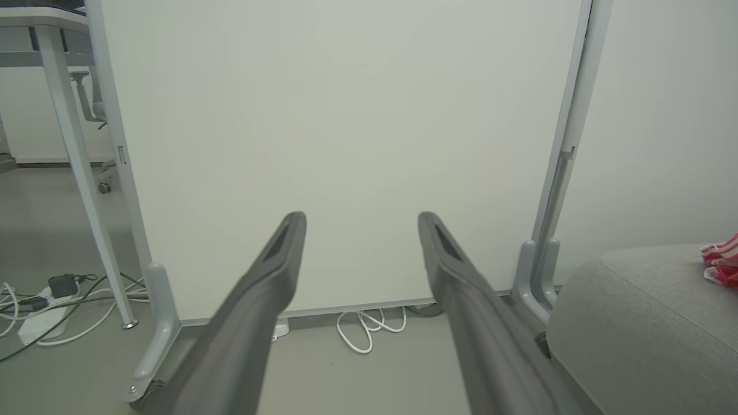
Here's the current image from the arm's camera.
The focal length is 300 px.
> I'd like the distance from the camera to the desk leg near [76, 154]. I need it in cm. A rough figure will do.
Close to 68cm.
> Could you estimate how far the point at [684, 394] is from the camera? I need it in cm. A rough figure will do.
It's 36cm away.
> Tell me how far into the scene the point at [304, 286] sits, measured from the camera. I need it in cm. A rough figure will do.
It's roughly 75cm from the lens.
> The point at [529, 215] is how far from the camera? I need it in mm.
791mm, roughly.
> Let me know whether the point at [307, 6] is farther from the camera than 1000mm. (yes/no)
No
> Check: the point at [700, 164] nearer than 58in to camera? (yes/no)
Yes
